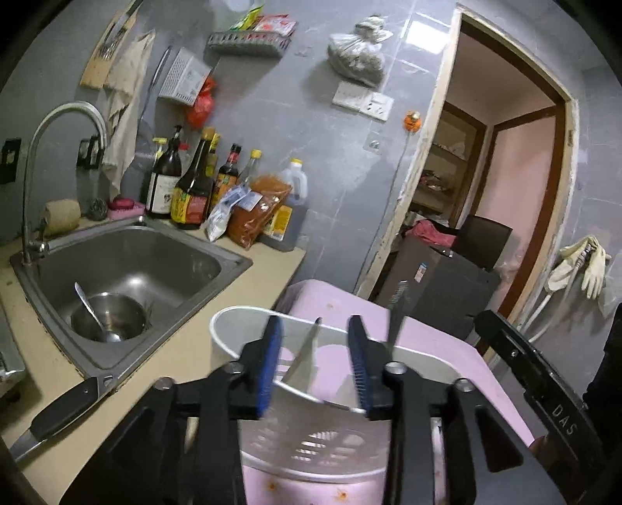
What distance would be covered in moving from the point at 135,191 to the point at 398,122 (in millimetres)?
800

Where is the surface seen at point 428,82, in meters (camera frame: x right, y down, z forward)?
(0.374, -0.578, 0.533)

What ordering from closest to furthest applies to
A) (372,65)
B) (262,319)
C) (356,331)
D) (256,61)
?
1. (356,331)
2. (262,319)
3. (372,65)
4. (256,61)

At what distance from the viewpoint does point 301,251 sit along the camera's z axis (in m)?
0.716

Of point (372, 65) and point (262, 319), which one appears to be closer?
point (262, 319)

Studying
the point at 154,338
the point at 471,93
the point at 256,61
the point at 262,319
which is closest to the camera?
the point at 262,319

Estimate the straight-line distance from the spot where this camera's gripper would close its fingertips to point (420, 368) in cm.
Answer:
11.1

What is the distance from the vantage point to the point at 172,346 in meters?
0.227

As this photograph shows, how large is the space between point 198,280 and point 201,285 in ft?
0.045

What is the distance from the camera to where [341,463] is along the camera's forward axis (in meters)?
0.129

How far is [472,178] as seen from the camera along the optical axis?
5.292 feet

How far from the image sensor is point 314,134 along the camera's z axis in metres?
0.636

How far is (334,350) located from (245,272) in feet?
0.785

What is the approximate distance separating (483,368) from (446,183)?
1844 millimetres

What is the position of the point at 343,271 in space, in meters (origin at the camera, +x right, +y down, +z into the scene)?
(0.099, 0.031, 0.753)

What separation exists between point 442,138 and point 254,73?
1785mm

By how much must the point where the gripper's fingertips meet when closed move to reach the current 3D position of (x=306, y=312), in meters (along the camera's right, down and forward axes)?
(-0.010, 0.052, 0.273)

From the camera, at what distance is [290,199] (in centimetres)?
61.1

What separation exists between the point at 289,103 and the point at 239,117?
0.557 feet

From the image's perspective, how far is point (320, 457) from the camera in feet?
0.413

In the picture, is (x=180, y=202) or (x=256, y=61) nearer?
(x=180, y=202)

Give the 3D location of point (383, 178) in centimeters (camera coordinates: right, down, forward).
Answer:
(21.2, -24.7, 65.4)

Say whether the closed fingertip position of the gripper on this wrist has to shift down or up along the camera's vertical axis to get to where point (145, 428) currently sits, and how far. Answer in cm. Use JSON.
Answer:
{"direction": "down", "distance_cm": 1.6}

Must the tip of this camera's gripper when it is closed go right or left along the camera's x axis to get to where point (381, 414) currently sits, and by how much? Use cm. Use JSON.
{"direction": "right", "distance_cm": 2.3}

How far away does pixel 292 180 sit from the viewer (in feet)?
2.010

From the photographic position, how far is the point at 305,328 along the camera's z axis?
0.561ft

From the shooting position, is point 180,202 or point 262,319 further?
point 180,202
